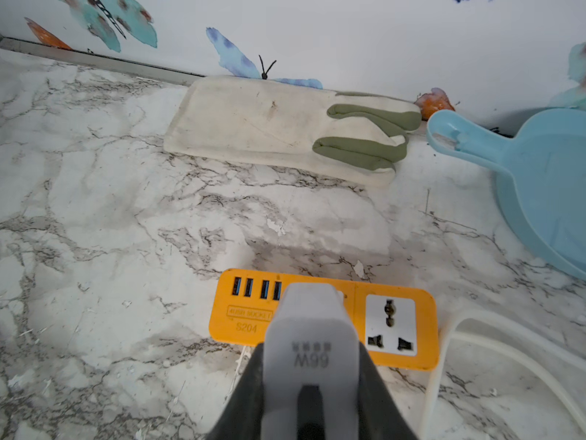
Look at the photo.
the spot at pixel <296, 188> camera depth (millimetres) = 243
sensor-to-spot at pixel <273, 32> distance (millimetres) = 252
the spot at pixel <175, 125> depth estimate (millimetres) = 272
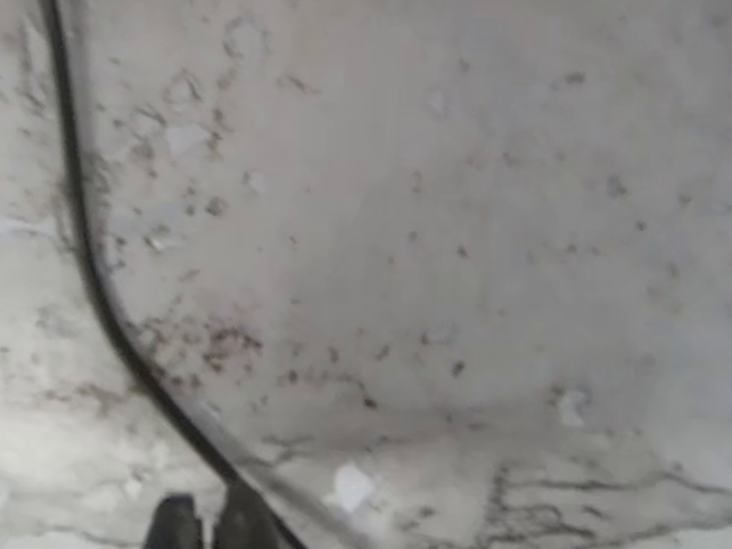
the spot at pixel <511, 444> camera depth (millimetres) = 134
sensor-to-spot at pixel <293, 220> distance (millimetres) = 117
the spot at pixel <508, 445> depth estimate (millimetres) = 134
